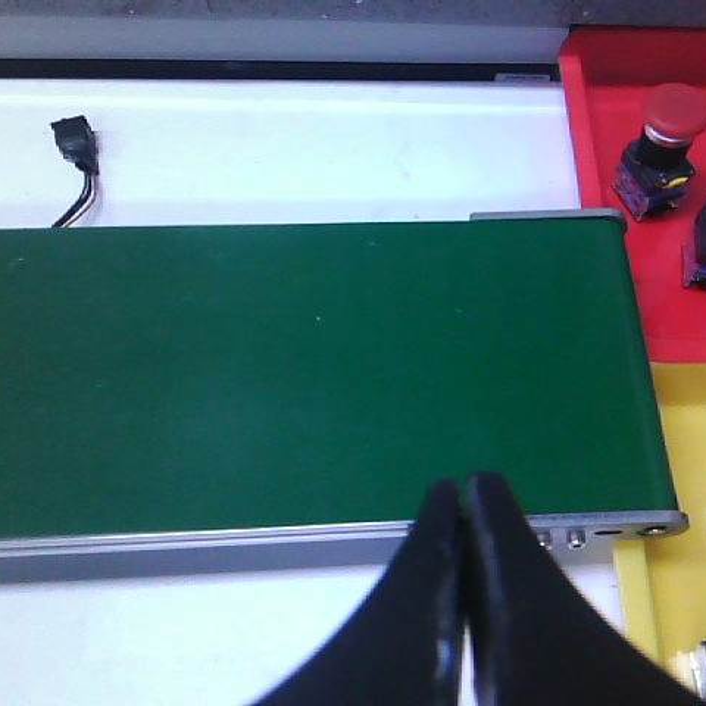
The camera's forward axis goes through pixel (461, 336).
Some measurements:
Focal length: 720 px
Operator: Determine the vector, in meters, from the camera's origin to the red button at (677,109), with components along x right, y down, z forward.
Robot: (0.116, -0.122, 0.392)
